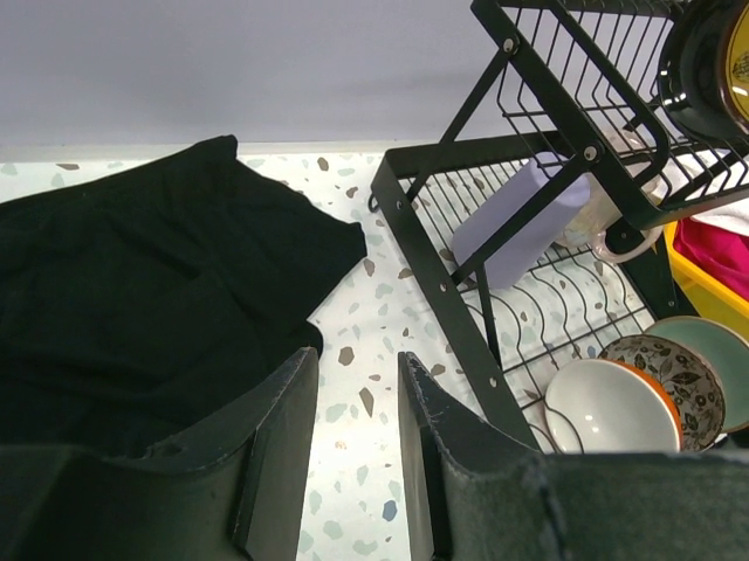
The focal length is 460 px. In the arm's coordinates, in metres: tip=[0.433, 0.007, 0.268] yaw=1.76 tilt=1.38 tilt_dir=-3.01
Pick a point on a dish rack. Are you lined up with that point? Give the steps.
Dish rack: at (441, 284)
Where the gripper would land if it went straight down: (281, 465)
Error right in the picture ≈ 0.129 m
Error up in the picture ≈ 0.161 m
Picture right, in the arm's axes = (cos(yaw), sin(yaw)) = (cos(1.76), sin(1.76)) = (-0.188, 0.982)
Picture up, in the arm's axes = (-sin(yaw), cos(yaw)) = (-0.982, -0.188)
Move = error right × picture right + error up × picture up = 0.129 × (-0.188, 0.982) + 0.161 × (-0.982, -0.188) = (-0.182, 0.096) m
New position = tip + move = (0.433, 0.007) + (-0.182, 0.096) = (0.251, 0.103) m
Distance to move = √((-0.182)² + 0.096²) = 0.206 m
Lined up (within 0.02 m)? 0.206 ≥ 0.02, so no
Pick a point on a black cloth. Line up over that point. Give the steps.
Black cloth: at (141, 304)
Where the gripper would land if it went straight down: (281, 465)
Error right in the picture ≈ -0.123 m
Error up in the picture ≈ 0.117 m
Picture right, in the arm's axes = (cos(yaw), sin(yaw)) = (cos(1.76), sin(1.76)) = (-0.188, 0.982)
Picture up, in the arm's axes = (-sin(yaw), cos(yaw)) = (-0.982, -0.188)
Move = error right × picture right + error up × picture up = -0.123 × (-0.188, 0.982) + 0.117 × (-0.982, -0.188) = (-0.092, -0.143) m
New position = tip + move = (0.433, 0.007) + (-0.092, -0.143) = (0.341, -0.136) m
Distance to move = √((-0.092)² + (-0.143)²) = 0.170 m
Lined up already (within 0.02 m)? 0.170 ≥ 0.02, so no
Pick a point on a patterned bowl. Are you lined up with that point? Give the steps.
Patterned bowl: at (673, 365)
Where the gripper would land if it went straight down: (281, 465)
Error right in the picture ≈ 0.368 m
Error up in the picture ≈ 0.100 m
Picture right, in the arm's axes = (cos(yaw), sin(yaw)) = (cos(1.76), sin(1.76)) = (-0.188, 0.982)
Picture up, in the arm's axes = (-sin(yaw), cos(yaw)) = (-0.982, -0.188)
Move = error right × picture right + error up × picture up = 0.368 × (-0.188, 0.982) + 0.100 × (-0.982, -0.188) = (-0.167, 0.343) m
New position = tip + move = (0.433, 0.007) + (-0.167, 0.343) = (0.266, 0.350) m
Distance to move = √((-0.167)² + 0.343²) = 0.381 m
Lined up (within 0.02 m)? 0.381 ≥ 0.02, so no
